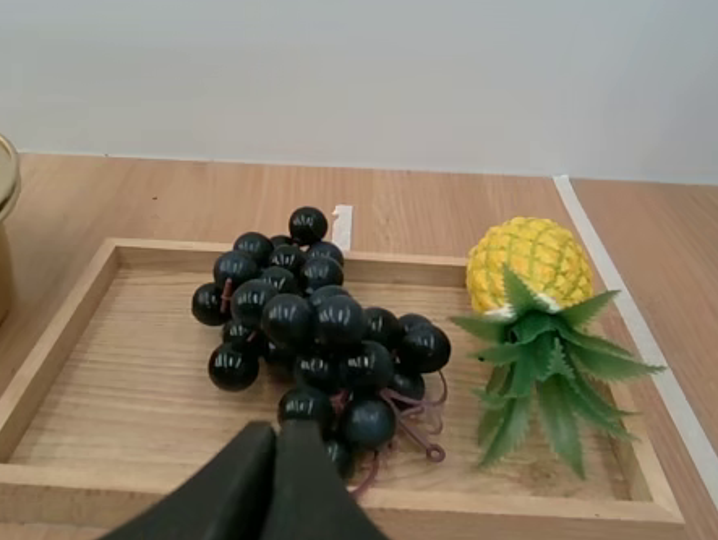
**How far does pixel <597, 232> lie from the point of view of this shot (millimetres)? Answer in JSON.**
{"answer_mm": 418}

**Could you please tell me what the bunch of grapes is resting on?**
On the wooden tray.

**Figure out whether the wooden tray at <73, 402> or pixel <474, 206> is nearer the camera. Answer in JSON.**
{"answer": "wooden tray at <73, 402>"}

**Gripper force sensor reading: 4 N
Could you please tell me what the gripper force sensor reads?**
The gripper force sensor reads 4 N.

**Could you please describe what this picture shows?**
A wooden tray on a wood-grain surface holds a bunch of dark toy grapes and a yellow toy pineapple with green leaves, with a dark gripper at the bottom edge.

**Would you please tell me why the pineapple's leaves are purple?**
The pineapple's leaves are actually green, not purple.

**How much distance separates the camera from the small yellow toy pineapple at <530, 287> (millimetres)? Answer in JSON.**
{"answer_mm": 271}

